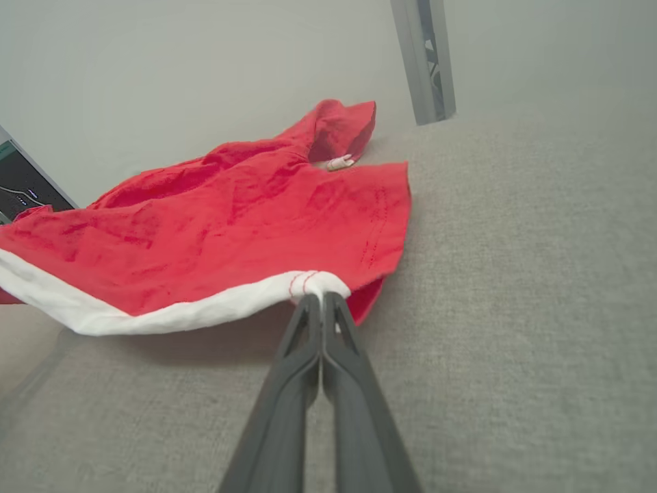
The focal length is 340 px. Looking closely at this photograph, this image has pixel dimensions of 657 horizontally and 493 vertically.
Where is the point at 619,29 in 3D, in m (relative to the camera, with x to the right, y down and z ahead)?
(0.401, -0.299, 0.478)

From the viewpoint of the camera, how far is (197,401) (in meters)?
0.153

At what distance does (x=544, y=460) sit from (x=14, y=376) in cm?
34.8

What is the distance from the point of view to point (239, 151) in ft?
0.939

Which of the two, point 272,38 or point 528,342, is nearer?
point 528,342

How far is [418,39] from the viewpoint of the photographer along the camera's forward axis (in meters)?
0.548

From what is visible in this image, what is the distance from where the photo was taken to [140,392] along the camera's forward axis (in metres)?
0.173

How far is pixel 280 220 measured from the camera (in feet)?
0.749

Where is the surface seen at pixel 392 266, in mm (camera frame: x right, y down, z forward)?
(29, 9, 155)

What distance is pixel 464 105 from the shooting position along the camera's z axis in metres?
0.594

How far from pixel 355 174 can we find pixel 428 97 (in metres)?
0.463

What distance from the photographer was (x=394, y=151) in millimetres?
291

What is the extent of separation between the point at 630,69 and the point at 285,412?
687mm

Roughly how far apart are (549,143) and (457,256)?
116 millimetres

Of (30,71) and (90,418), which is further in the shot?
(30,71)

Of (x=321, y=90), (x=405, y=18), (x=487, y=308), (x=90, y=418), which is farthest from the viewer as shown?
(x=321, y=90)

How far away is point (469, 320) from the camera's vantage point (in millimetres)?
138

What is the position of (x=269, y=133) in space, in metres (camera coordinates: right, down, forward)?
(-0.121, -0.228, 0.697)

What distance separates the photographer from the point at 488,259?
160mm

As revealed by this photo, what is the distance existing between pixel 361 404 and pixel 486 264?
0.118 metres

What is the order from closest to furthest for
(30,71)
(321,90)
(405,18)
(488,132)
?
(488,132), (405,18), (321,90), (30,71)

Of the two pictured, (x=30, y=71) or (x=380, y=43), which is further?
(x=30, y=71)

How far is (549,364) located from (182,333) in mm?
184
